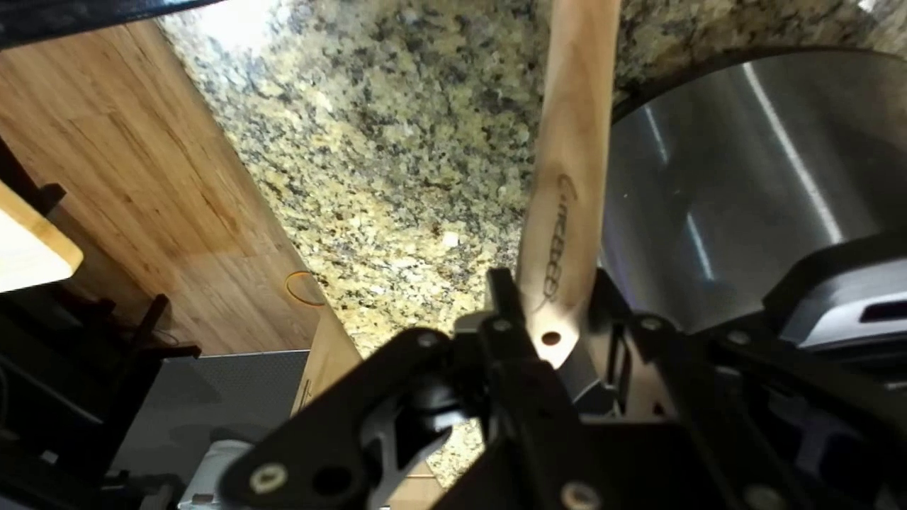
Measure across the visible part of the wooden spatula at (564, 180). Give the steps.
Real size ≈ 2.0 cm
Edge pixels: (533, 176), (604, 186)
Size in the image = √((604 − 533)² + (186 − 176)²) = 72 px
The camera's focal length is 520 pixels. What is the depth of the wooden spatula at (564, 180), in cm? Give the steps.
Distance = focal length × real size / size in the image = 520 × 2.0 / 72 = 14.4 cm
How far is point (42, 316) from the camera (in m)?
1.904
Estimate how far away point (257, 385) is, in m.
2.497
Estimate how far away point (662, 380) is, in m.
0.099
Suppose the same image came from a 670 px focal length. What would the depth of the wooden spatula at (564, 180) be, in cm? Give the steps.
Distance = focal length × real size / size in the image = 670 × 2.0 / 72 = 18.6 cm
